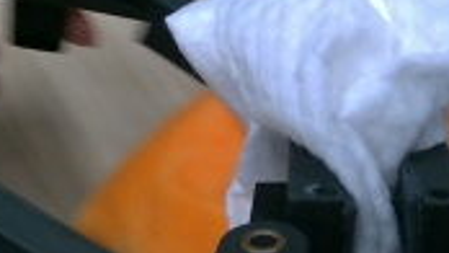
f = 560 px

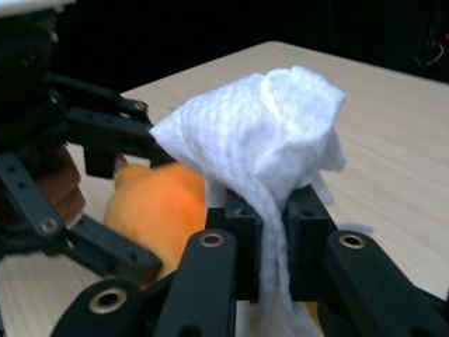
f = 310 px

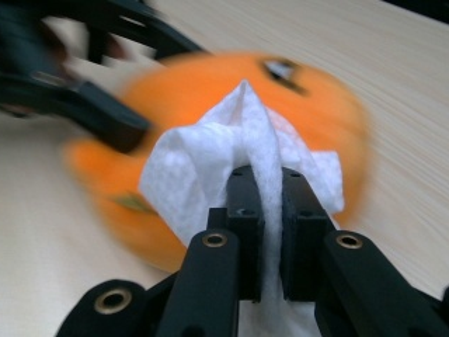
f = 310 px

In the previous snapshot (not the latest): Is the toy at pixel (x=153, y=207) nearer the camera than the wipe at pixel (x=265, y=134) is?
no
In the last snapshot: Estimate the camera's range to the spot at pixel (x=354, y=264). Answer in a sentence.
From where the picture was taken, the spot at pixel (x=354, y=264) is about 0.060 m away.
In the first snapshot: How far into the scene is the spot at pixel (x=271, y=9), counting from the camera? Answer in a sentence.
Relative to the camera, the spot at pixel (x=271, y=9) sits at a depth of 0.091 m.
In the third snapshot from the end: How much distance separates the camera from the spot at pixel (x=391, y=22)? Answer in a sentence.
Judging by eye, the spot at pixel (x=391, y=22) is 0.084 m from the camera.
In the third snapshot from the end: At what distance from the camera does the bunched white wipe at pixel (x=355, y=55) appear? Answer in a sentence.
The bunched white wipe at pixel (x=355, y=55) has a depth from the camera of 0.084 m.
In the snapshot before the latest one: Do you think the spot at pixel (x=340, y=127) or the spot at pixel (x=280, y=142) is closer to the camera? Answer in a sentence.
Measured from the camera, the closer of the spot at pixel (x=340, y=127) and the spot at pixel (x=280, y=142) is the spot at pixel (x=280, y=142).
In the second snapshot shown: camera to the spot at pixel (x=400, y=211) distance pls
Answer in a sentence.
Measured from the camera, the spot at pixel (x=400, y=211) is 0.271 m away.
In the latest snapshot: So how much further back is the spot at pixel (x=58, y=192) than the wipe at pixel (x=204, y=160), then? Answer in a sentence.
The extra depth of the spot at pixel (x=58, y=192) over the wipe at pixel (x=204, y=160) is 0.106 m.
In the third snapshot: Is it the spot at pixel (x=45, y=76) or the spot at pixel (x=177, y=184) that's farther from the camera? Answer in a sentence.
Ranking the spot at pixel (x=45, y=76) and the spot at pixel (x=177, y=184) by depth, the farther comes out as the spot at pixel (x=45, y=76).
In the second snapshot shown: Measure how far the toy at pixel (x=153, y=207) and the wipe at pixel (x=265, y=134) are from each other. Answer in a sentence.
The real-world distance between the toy at pixel (x=153, y=207) and the wipe at pixel (x=265, y=134) is approximately 0.056 m.
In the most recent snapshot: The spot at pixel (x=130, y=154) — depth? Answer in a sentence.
From where the picture was taken, the spot at pixel (x=130, y=154) is about 0.125 m away.
